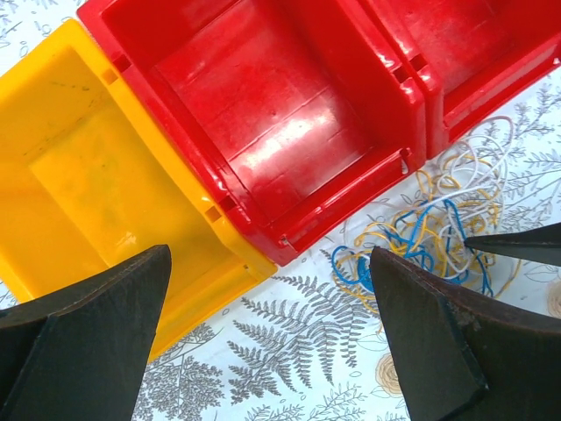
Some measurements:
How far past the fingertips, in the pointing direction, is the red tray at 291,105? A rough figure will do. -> About 14 centimeters along the axis.
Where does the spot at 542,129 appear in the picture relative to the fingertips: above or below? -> The spot at 542,129 appears above the fingertips in the picture.
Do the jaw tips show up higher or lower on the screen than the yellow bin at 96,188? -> In the photo, the jaw tips appear lower than the yellow bin at 96,188.
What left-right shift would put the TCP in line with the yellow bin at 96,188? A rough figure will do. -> About 13 centimeters to the left.
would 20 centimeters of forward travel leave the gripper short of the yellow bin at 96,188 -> nope
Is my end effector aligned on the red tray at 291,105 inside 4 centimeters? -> yep
